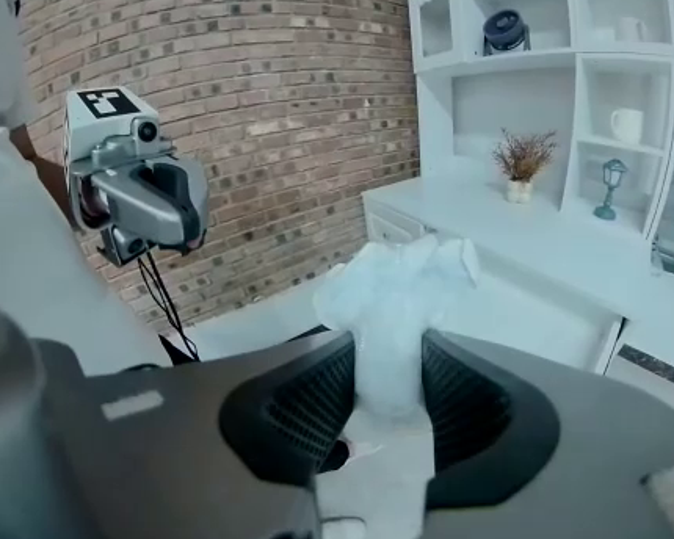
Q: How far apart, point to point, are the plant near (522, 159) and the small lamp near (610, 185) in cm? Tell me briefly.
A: Approximately 29.3 cm.
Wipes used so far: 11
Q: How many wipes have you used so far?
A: 11 wipes
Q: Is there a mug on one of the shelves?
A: Yes, a white one.
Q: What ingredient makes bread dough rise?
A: Yeast
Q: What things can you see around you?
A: I can see a brick wall, another robot gripper, white shelves with mugs and a lantern, a vase of dried plants, and something pale held in my gripper.
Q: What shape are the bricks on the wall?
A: Rectangular
